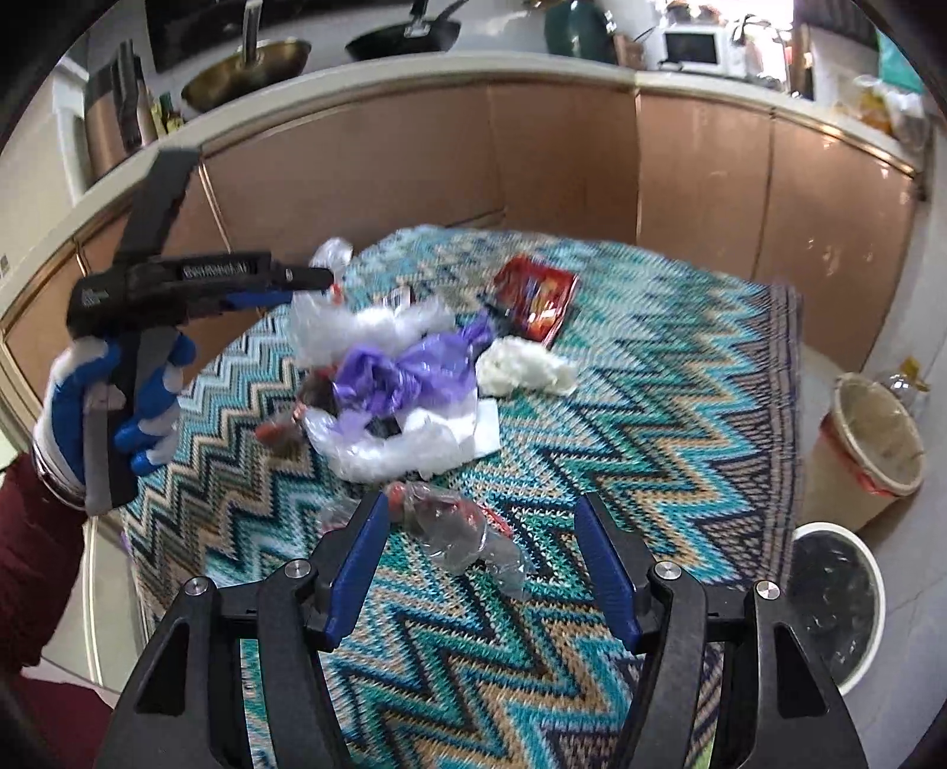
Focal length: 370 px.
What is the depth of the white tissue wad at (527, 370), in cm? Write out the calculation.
Real size ~ 3.5 cm
Edge pixels: (526, 340), (528, 390)
Apparent size = sqrt((528 - 526)**2 + (390 - 340)**2) = 50 px
Depth = focal length * real size / apparent size = 370 * 3.5 / 50 = 25.9 cm
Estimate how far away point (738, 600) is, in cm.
6.0
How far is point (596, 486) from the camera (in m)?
0.200
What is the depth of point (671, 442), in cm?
21.1
